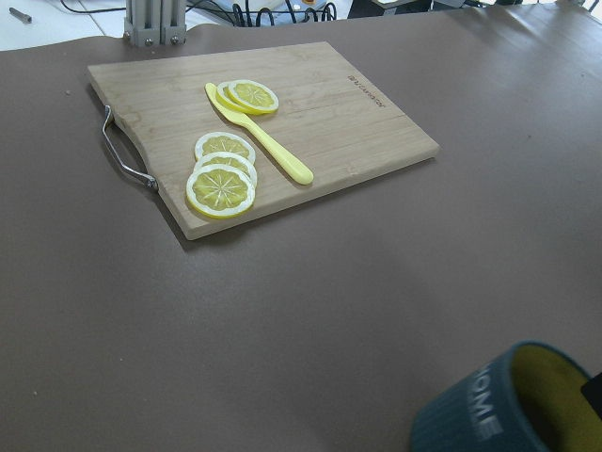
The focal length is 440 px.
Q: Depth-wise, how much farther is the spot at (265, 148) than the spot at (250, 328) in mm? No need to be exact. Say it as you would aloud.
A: one hundred eight millimetres
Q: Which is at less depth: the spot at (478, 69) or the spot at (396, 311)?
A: the spot at (396, 311)
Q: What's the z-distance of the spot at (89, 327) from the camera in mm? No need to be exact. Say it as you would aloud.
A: three hundred millimetres
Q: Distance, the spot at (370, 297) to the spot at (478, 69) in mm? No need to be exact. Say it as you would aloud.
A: five hundred forty-one millimetres
